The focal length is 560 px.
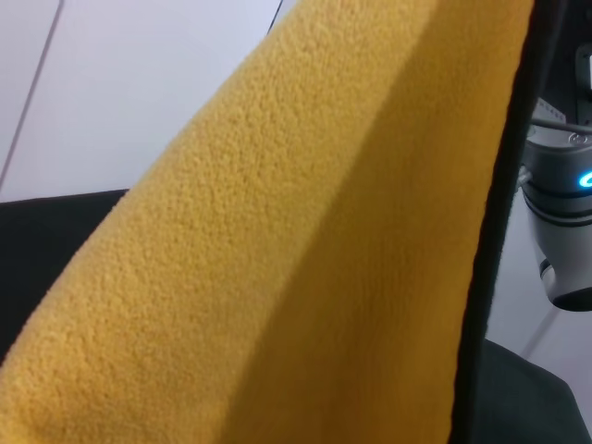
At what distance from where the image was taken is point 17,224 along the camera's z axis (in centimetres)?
47.8

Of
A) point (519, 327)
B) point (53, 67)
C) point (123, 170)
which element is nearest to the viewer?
point (53, 67)

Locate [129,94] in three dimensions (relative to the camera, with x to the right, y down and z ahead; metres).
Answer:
(-0.166, -0.135, 0.588)

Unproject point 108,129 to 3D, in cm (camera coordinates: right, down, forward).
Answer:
(-18.6, -9.8, 58.4)

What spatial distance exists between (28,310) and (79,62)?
0.233 m

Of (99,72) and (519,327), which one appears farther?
(519,327)

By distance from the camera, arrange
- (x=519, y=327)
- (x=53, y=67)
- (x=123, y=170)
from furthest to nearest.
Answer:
1. (x=519, y=327)
2. (x=123, y=170)
3. (x=53, y=67)

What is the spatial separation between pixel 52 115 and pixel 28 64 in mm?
60

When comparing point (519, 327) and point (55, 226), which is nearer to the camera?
point (55, 226)

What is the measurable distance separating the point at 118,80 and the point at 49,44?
105 millimetres

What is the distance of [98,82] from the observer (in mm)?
535

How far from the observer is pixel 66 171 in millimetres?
555

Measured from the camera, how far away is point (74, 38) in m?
0.480

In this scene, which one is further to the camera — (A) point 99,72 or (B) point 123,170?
(B) point 123,170

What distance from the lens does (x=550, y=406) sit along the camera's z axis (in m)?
0.646

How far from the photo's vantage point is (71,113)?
20.57 inches

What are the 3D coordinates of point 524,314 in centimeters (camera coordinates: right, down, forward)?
(39.4, 15.2, 95.3)

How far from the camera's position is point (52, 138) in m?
0.515

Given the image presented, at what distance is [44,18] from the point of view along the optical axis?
0.441m

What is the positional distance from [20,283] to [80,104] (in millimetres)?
196

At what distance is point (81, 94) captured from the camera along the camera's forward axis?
52.2 cm

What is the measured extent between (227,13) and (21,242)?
38.5 centimetres
